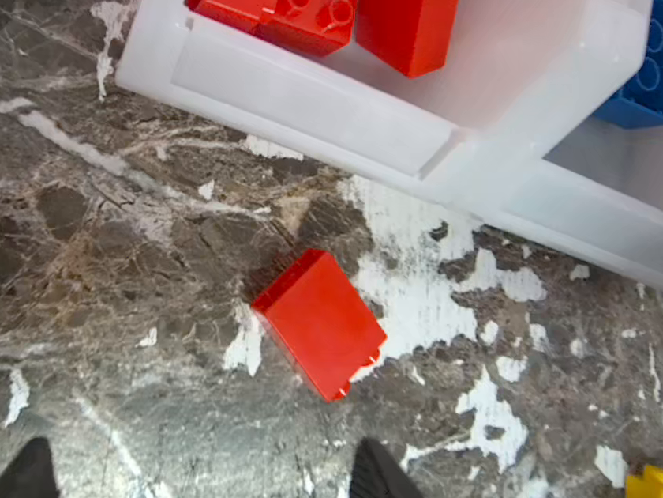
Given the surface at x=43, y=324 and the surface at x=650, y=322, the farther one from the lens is the surface at x=650, y=322.
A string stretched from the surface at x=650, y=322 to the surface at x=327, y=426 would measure 6.6 inches.
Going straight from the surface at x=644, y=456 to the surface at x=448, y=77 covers 7.8 inches.
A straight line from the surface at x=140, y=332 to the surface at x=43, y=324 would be 1.3 inches long.
